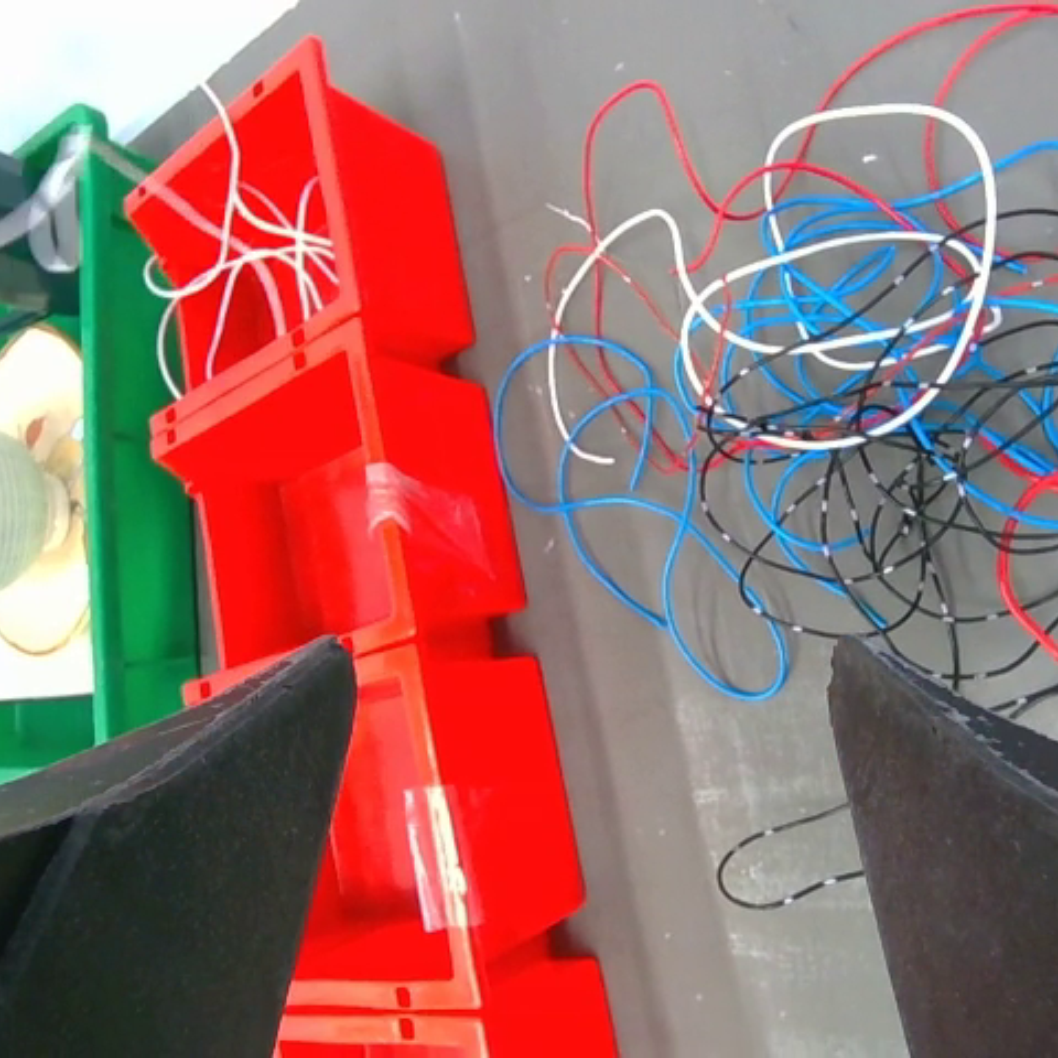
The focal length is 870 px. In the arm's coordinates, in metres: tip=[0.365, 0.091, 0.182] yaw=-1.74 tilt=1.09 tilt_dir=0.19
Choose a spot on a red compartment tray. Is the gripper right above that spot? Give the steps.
Red compartment tray: pixel (448, 876)
Going straight down, the gripper lands at: (873, 644)
Error right in the image ≈ -0.118 m
Error up in the image ≈ -0.075 m
Image right, in the arm's axes = (cos(yaw), sin(yaw)) = (cos(-1.74), sin(-1.74)) = (-0.168, -0.986)
Image up, in the arm's axes = (-sin(yaw), cos(yaw)) = (0.986, -0.168)
Move = error right * image right + error up * image up = -0.118 * (-0.168, -0.986) + (-0.075) * (0.986, -0.168) = (-0.054, 0.129) m
Goal = tip + move = (0.365, 0.091) + (-0.054, 0.129) = (0.311, 0.220) m
Distance to move = sqrt((-0.054)^2 + 0.129^2) = 0.140 m
Lined up (within 0.02 m)? 0.140 >= 0.02, so no
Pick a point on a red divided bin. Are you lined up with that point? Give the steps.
Red divided bin: pixel (340, 472)
Going straight down, the gripper lands at: (873, 644)
Error right in the image ≈ -0.258 m
Error up in the image ≈ 0.082 m
Image right, in the arm's axes = (cos(yaw), sin(yaw)) = (cos(-1.74), sin(-1.74)) = (-0.168, -0.986)
Image up, in the arm's axes = (-sin(yaw), cos(yaw)) = (0.986, -0.168)
Move = error right * image right + error up * image up = -0.258 * (-0.168, -0.986) + 0.082 * (0.986, -0.168) = (0.124, 0.241) m
Goal = tip + move = (0.365, 0.091) + (0.124, 0.241) = (0.489, 0.332) m
Distance to move = sqrt(0.124^2 + 0.241^2) = 0.271 m
Lined up (within 0.02 m)? 0.271 >= 0.02, so no
